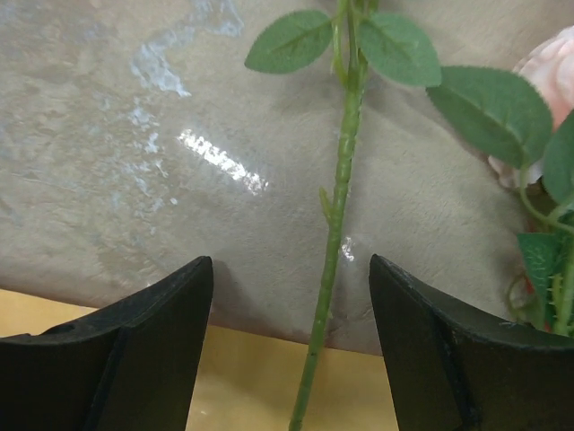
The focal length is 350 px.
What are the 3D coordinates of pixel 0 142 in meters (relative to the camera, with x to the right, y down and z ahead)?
(-0.137, -0.037, 0.162)

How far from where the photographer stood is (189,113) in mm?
159

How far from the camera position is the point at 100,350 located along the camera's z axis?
0.204 ft

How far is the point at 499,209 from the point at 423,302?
0.085 m

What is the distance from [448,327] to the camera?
2.91 inches

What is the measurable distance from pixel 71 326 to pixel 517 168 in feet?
0.496

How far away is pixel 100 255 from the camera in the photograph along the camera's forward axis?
0.158 meters

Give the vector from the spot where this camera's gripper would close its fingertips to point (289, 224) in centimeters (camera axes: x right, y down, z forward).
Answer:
(-0.1, -1.7, 0.6)

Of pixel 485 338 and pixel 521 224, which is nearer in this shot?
pixel 485 338

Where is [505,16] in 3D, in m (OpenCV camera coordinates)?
(0.093, -0.090, 0.154)

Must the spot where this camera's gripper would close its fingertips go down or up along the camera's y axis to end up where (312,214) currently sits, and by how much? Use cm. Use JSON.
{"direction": "up", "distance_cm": 2.1}

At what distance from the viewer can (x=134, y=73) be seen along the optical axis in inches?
6.33

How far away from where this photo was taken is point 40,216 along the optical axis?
0.524 ft

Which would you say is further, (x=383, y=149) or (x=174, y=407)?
(x=383, y=149)

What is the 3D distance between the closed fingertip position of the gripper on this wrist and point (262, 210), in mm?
27

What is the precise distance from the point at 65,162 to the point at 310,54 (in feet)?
0.395

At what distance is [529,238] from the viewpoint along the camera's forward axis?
0.391 feet

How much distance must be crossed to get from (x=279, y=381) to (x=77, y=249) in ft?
0.353

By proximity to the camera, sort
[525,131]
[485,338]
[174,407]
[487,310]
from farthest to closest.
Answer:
[487,310] → [525,131] → [174,407] → [485,338]

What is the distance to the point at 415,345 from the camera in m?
0.093

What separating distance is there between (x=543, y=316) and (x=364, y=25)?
0.399ft

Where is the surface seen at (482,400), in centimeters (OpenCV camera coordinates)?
(3.4, 3.2, 6.2)

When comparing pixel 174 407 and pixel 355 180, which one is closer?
pixel 174 407

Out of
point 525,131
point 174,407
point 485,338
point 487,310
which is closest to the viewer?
point 485,338

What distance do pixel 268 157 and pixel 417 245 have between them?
76 mm

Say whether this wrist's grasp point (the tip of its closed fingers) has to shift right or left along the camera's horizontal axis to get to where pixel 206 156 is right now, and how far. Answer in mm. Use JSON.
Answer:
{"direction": "left", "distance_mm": 38}

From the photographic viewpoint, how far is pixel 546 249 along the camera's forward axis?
0.395 feet
